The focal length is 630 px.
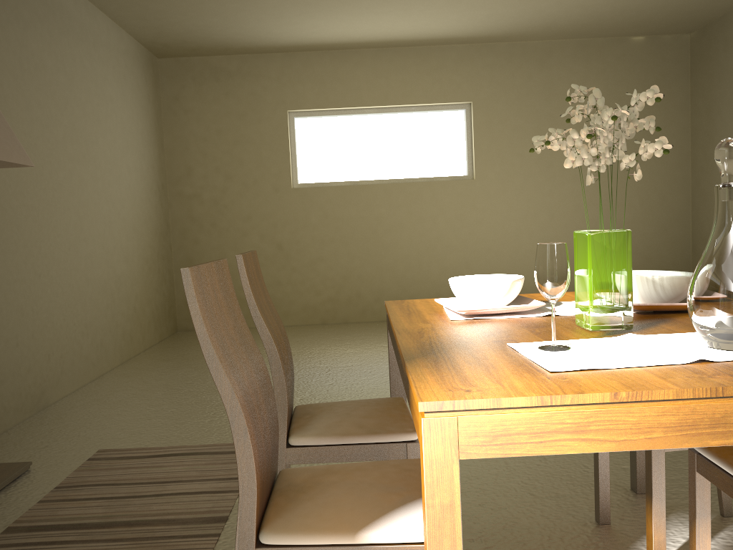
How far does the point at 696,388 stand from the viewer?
104 cm

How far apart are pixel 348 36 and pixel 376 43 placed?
1.33ft

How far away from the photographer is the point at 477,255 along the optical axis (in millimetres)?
7084

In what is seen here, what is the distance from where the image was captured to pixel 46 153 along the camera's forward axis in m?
4.30

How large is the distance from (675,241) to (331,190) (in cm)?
389

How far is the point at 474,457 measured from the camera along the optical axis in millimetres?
1053

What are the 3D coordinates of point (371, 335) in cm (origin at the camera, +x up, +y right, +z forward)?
(-60, 5, 627)

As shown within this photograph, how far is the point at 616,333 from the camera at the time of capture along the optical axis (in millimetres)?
1553

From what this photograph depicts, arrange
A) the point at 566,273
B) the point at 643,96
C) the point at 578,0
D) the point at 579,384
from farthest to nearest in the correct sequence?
1. the point at 578,0
2. the point at 643,96
3. the point at 566,273
4. the point at 579,384

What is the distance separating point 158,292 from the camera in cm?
651

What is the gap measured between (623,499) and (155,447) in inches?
87.5

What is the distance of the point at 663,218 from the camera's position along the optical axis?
23.2 ft

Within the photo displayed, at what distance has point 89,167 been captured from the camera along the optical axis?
4983 millimetres

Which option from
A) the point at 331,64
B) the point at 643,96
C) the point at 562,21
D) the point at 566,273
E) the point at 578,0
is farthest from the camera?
the point at 331,64

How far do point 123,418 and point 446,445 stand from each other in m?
3.24

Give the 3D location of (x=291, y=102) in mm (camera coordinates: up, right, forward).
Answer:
(1880, -817, 6933)

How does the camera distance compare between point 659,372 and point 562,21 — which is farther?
point 562,21

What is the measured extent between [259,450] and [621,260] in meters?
0.97

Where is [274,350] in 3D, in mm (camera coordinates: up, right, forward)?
(-220, -268, 1848)

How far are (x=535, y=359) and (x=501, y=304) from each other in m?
0.64

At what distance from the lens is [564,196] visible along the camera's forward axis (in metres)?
7.04

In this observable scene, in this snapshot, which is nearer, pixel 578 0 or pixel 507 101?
pixel 578 0
